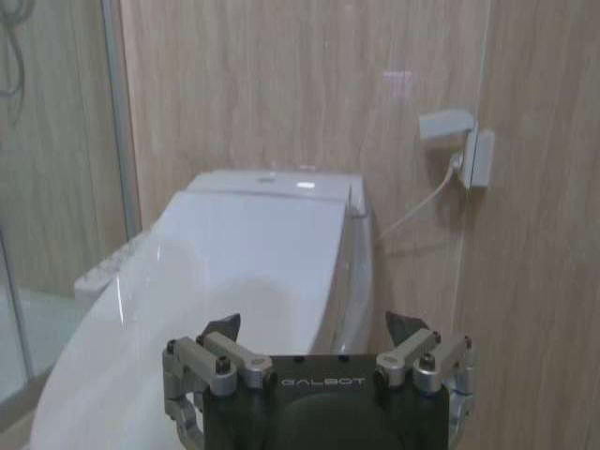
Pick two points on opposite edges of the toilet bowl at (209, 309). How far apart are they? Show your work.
Real size ≈ 51.9 cm
Edge pixels: (90, 310), (371, 308)
Apparent size = √((371 - 90)² + (310 - 308)²) = 281 px
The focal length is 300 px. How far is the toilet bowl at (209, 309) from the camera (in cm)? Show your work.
Distance = focal length · real size / apparent size = 300 · 51.9 / 281 = 55.4 cm
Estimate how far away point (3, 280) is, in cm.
74.4
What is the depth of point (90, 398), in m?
0.35
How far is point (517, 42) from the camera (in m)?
0.57
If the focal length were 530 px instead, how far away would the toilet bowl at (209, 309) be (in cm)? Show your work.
Distance = focal length · real size / apparent size = 530 · 51.9 / 281 = 97.9 cm
